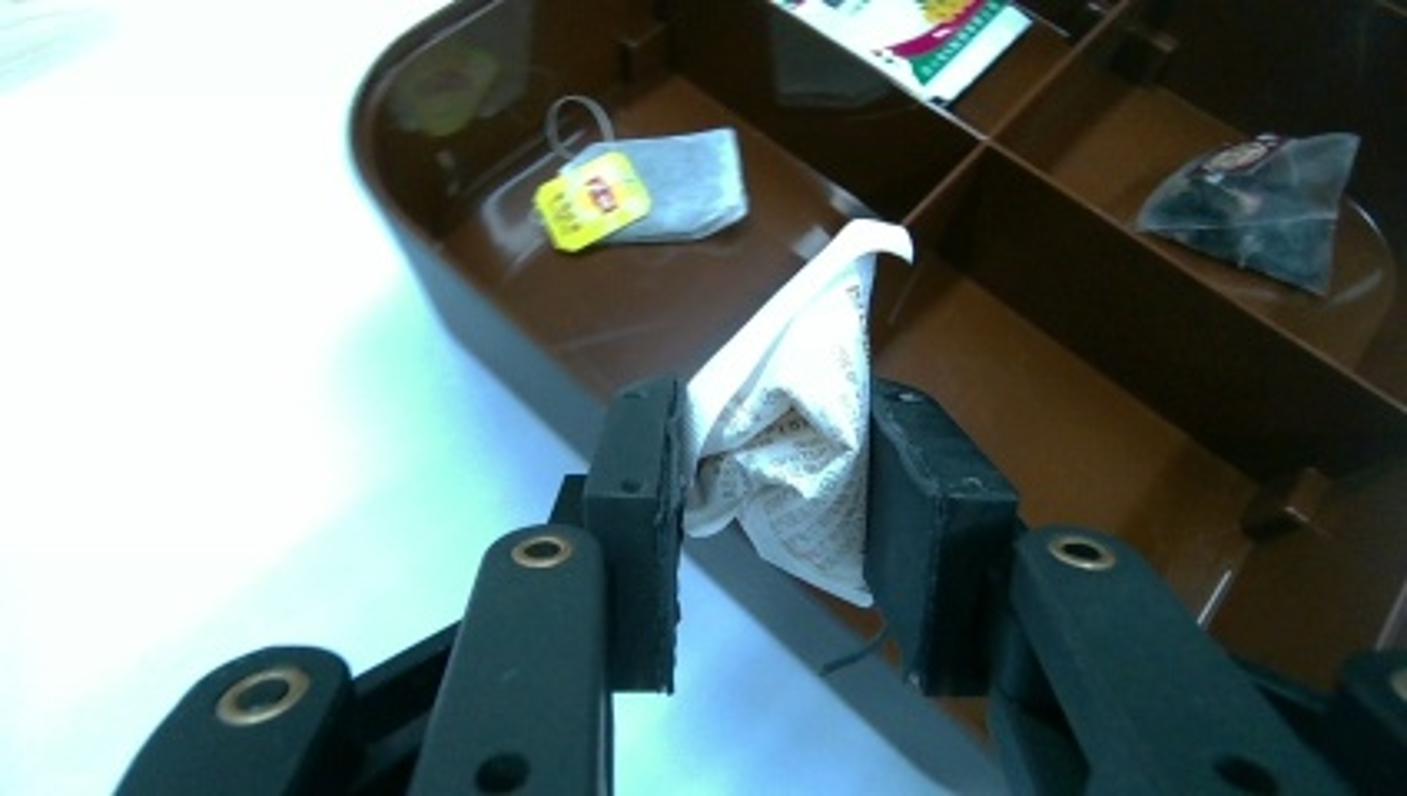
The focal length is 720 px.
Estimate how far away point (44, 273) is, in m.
0.221
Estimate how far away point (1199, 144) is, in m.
0.255
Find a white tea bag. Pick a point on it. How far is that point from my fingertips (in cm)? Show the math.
Where the fingertips would meet: at (765, 446), depth ≈ 11.4 cm
White tea bag: at (778, 389), depth ≈ 9.1 cm
Ahead = object depth - fingertip depth = 9.1 - 11.4 = -2.3 cm
Right of the fingertips ≈ 0.0 cm
Down from the fingertips ≈ -0.9 cm
Total distance = sqrt(ahead^2 + right^2 + down^2) = sqrt((-2.3)^2 + 0.0^2 + (-0.9)^2) = 2.5 cm
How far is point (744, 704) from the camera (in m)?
0.179
